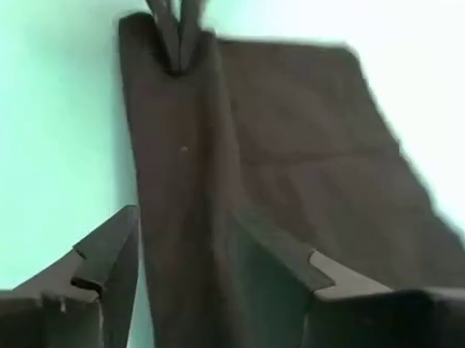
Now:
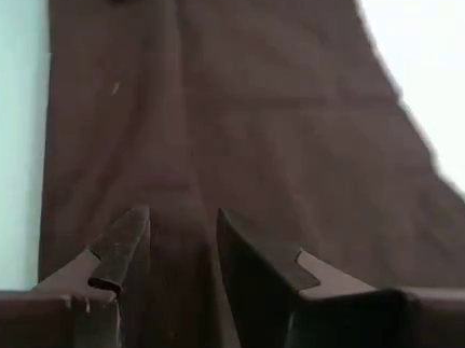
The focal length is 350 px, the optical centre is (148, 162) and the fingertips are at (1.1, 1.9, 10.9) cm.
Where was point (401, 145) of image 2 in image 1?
[403, 188]
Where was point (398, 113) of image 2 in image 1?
[399, 160]
